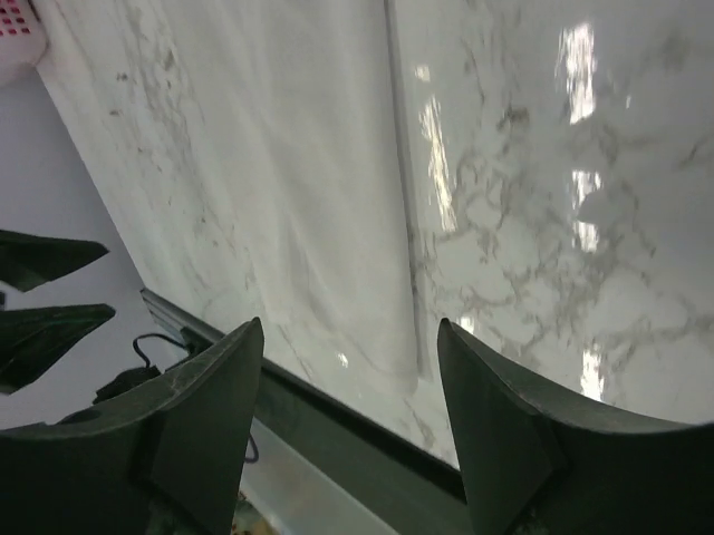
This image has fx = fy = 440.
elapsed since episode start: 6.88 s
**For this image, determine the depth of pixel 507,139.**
0.16 metres

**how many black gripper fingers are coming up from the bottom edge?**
There are two of them.

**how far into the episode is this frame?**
6.88 s

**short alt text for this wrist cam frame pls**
Gripper above a marbled tabletop

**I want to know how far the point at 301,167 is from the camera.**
0.27 metres

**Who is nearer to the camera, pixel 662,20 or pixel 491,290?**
pixel 662,20

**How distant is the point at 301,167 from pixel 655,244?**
0.19 metres

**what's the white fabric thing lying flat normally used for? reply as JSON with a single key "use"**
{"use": "wiping or drying things"}

